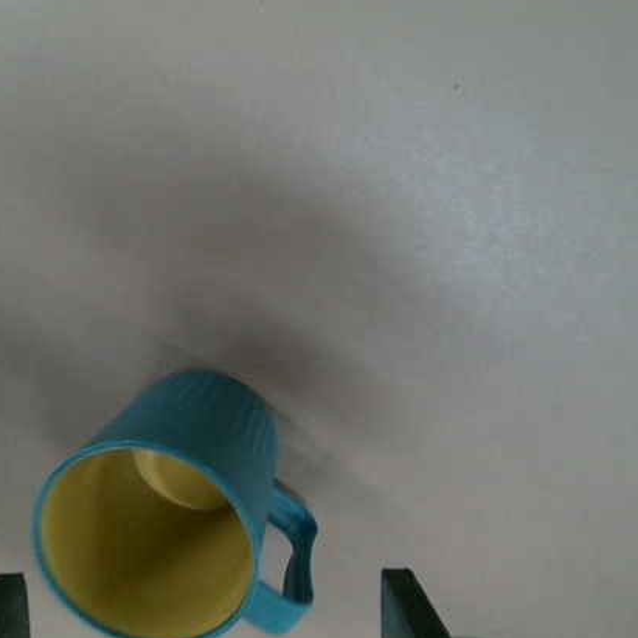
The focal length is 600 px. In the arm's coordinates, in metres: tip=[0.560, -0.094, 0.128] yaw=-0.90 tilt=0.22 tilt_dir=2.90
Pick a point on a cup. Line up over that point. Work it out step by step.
Cup: pixel (152, 519)
Going straight down, the gripper lands at: (238, 494)
Error right in the image ~ -0.051 m
Error up in the image ~ -0.044 m
Image right, in the arm's axes = (cos(yaw), sin(yaw)) = (cos(-0.90), sin(-0.90)) = (0.622, -0.783)
Image up, in the arm's axes = (-sin(yaw), cos(yaw)) = (0.783, 0.622)
Move = error right * image right + error up * image up = -0.051 * (0.622, -0.783) + (-0.044) * (0.783, 0.622) = (-0.066, 0.013) m
Target = tip + move = (0.560, -0.094) + (-0.066, 0.013) = (0.494, -0.081) m
Distance to move = sqrt((-0.066)**2 + 0.013**2) = 0.067 m
Already lined up (within 0.02 m)? 0.067 >= 0.02, so no
